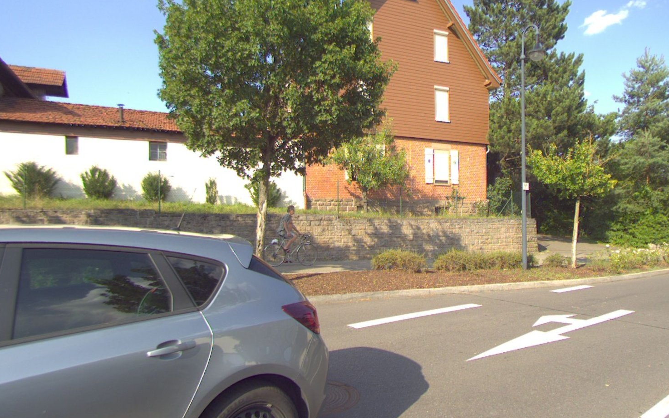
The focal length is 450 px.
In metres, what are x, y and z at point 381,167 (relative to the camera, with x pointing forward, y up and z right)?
(17.63, 1.58, 1.86)

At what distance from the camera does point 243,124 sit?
1002 cm

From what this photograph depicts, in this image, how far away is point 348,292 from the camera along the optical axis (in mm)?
8758

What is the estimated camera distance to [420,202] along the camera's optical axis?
71.7 feet

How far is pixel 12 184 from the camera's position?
52.2 ft

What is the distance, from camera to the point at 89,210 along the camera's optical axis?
14.3m

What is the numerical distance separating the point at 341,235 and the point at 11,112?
1273cm

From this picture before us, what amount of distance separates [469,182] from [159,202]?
15.0m

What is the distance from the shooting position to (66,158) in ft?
56.6

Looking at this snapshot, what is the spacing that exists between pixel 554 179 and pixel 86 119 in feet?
54.9

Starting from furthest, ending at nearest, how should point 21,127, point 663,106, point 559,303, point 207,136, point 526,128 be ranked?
1. point 663,106
2. point 526,128
3. point 21,127
4. point 207,136
5. point 559,303

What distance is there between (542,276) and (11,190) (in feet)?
57.9

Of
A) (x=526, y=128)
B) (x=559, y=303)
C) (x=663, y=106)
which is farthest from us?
(x=663, y=106)

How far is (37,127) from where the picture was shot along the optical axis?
1698 cm

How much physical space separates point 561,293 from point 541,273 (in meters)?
2.27

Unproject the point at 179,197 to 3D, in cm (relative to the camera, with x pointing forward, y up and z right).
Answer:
(1847, 42, -614)

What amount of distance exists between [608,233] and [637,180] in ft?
11.8

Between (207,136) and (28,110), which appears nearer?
(207,136)

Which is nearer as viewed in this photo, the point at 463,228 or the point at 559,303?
the point at 559,303

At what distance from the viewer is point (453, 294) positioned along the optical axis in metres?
9.20

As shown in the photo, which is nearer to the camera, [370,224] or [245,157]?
[245,157]

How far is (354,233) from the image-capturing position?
56.8ft

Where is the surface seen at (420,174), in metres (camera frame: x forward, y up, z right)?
(22.03, 1.64, 4.25)
